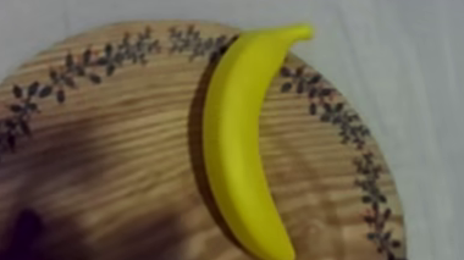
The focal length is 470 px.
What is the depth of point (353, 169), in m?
0.34
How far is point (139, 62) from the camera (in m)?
0.28
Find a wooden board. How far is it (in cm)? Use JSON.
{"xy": [77, 148], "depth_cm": 26.7}
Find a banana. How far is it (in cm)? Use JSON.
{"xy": [250, 60], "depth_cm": 27.6}
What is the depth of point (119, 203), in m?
0.28
